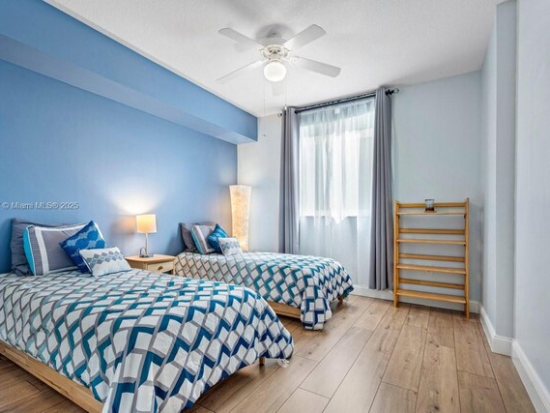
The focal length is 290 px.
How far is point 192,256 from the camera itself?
3.85 m

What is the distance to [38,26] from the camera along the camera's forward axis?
2248 millimetres

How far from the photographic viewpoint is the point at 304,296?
2.93 m

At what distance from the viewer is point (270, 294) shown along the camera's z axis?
3.13 m

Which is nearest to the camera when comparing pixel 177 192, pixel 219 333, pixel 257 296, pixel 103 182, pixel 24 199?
pixel 219 333

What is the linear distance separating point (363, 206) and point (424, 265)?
1043 mm

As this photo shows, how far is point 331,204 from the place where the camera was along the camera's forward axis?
4307 mm

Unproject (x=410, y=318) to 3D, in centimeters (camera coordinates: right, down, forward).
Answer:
(146, 121, 323)

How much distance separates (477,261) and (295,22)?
320cm

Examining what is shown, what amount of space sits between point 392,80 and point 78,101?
11.9 ft

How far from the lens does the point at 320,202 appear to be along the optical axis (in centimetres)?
440

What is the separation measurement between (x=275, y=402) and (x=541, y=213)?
6.23 feet

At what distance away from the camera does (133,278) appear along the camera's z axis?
7.98ft

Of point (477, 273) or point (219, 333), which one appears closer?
point (219, 333)

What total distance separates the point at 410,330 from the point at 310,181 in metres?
2.40

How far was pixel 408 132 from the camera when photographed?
3.82 metres

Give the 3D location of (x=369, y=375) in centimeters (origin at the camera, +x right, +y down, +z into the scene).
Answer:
(66, 118, 207)

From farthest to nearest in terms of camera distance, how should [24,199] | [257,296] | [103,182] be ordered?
[103,182] > [24,199] > [257,296]

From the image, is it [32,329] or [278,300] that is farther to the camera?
[278,300]

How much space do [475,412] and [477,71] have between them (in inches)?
137

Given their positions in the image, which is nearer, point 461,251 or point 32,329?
point 32,329

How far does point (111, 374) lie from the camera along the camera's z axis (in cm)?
138

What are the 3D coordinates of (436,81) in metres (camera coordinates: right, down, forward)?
(1.98, -1.54, 3.68)
